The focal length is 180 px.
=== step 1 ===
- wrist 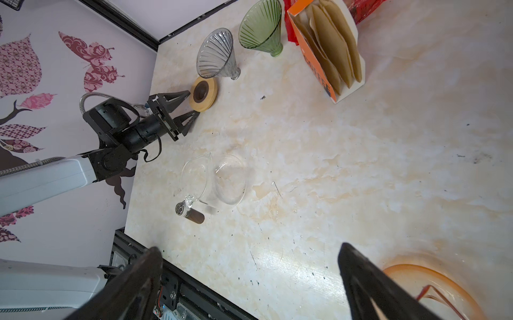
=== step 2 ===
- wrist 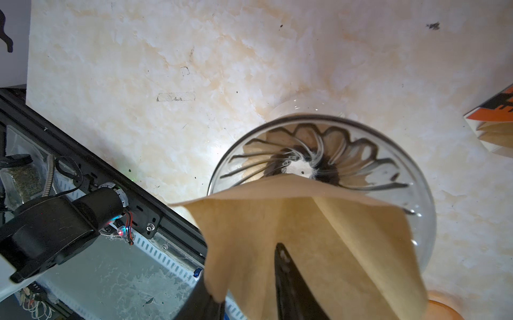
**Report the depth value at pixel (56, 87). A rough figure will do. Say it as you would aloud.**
Thirty-three centimetres

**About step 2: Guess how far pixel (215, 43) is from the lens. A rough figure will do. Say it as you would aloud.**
Twenty-five centimetres

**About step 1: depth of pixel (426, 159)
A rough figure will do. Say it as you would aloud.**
Twenty-four centimetres

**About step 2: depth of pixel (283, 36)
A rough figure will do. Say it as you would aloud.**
Twenty-three centimetres

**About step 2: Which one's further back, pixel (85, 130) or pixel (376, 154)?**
Pixel (85, 130)

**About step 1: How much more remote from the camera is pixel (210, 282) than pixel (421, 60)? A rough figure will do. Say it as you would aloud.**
Fourteen centimetres

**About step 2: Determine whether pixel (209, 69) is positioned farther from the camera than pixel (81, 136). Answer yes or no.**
No

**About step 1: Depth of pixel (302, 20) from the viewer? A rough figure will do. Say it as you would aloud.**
Twenty-six centimetres

